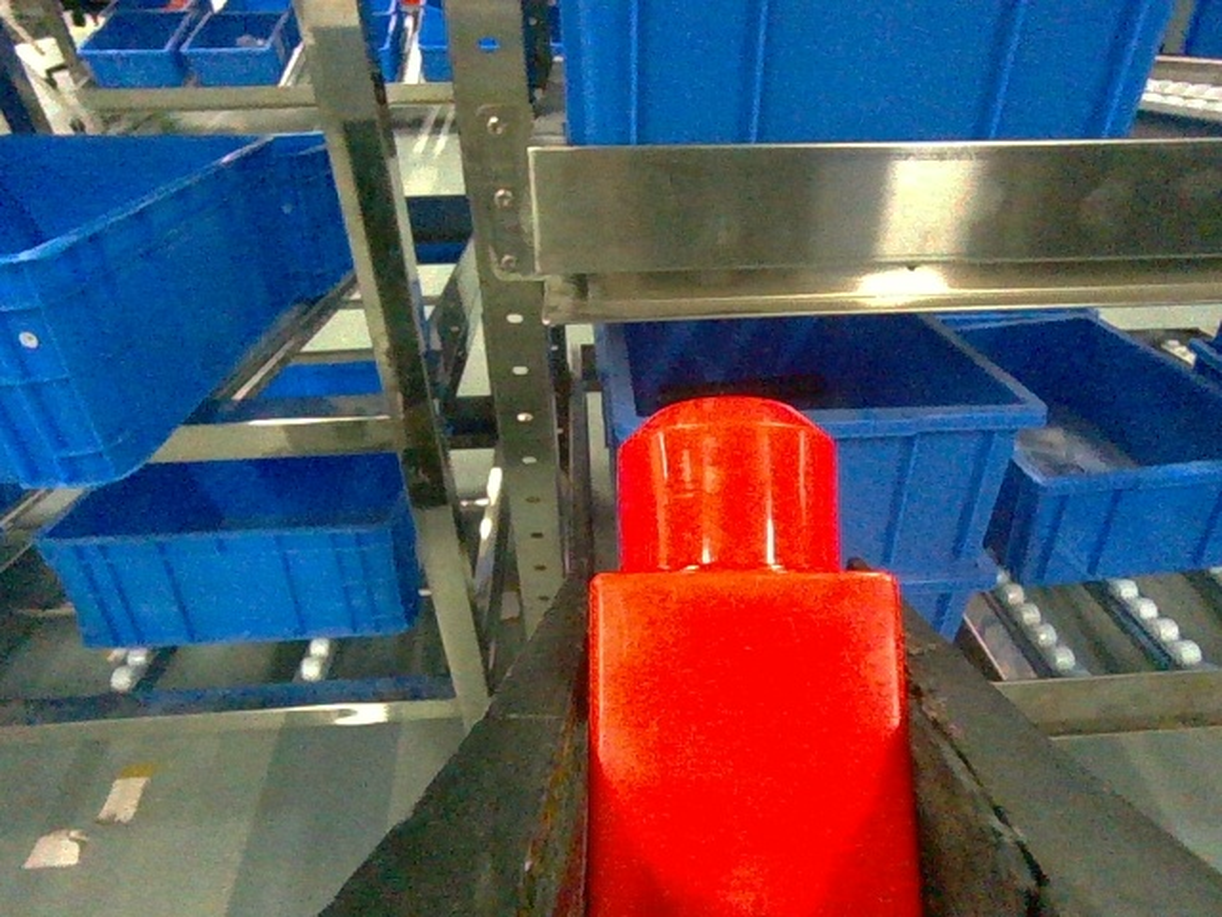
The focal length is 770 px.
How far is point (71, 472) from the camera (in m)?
0.532
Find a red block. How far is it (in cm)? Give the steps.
Position in the image: (743, 669)
Endpoints: (589, 656), (904, 656)
Span in pixels = 904 - 589 = 315 px
Real span ≈ 3.1 cm
Distance from the camera = focal length · real span / span in pixels = 770 · 3.1 / 315 = 7.6 cm
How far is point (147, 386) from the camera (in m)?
0.575
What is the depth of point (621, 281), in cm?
49.1
